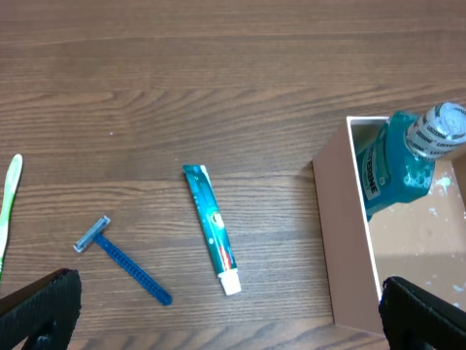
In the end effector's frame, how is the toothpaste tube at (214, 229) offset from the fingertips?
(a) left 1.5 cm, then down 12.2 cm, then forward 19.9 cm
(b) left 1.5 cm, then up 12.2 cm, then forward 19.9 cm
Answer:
a
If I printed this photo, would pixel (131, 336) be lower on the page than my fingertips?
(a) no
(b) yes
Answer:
b
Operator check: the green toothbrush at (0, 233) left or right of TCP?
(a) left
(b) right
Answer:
a
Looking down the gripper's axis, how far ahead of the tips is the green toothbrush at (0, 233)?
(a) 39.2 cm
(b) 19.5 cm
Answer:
b
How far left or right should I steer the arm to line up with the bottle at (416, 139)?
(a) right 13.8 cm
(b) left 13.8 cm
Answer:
a
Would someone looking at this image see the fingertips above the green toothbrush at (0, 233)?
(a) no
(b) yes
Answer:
a
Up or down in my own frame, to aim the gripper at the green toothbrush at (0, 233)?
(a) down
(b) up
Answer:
a
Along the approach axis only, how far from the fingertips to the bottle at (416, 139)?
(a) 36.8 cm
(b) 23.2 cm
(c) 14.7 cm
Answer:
c
